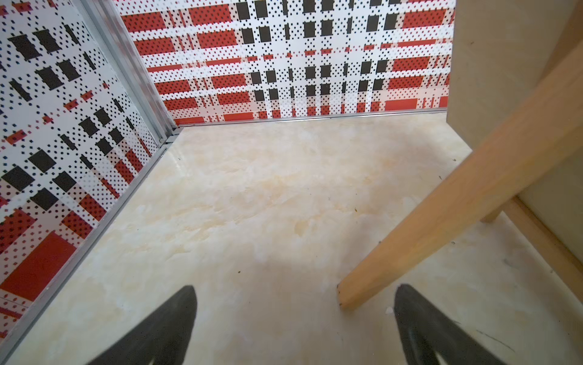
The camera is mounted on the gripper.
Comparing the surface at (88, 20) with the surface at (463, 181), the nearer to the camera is the surface at (463, 181).
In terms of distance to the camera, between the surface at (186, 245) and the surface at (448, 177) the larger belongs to the surface at (186, 245).
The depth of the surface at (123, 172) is 376 mm.
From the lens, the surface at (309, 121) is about 403 mm away.
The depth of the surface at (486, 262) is 194 mm.
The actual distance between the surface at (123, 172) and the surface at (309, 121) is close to 359 mm.
